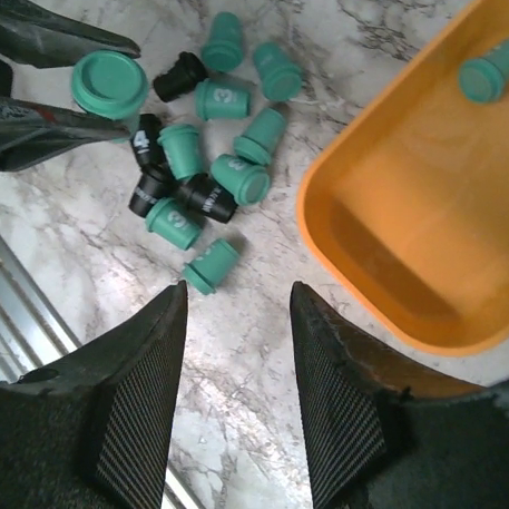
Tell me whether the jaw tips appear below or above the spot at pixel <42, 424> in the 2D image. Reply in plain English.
The jaw tips appear above the spot at pixel <42, 424> in the 2D image.

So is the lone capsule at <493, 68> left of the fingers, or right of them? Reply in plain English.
The lateral correction needed for the lone capsule at <493, 68> is to the right.

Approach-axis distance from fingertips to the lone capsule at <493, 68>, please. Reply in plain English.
The approach-axis offset between the TCP and the lone capsule at <493, 68> is 20.6 cm.

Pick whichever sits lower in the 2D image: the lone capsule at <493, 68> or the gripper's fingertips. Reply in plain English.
The gripper's fingertips are lower in the 2D image.

